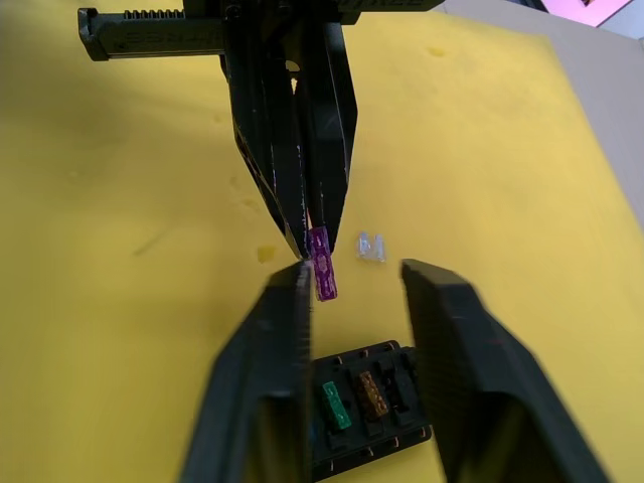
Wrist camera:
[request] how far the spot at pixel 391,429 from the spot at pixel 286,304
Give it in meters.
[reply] Looks like 0.125 m.
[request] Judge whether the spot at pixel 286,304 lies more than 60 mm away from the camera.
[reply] yes
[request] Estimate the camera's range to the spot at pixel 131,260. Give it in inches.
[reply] Around 7.8 in.
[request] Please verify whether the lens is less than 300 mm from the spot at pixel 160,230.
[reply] yes
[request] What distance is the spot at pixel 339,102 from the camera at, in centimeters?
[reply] Estimated at 11.5 cm.
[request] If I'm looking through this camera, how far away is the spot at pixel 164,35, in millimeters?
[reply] That's 123 mm.
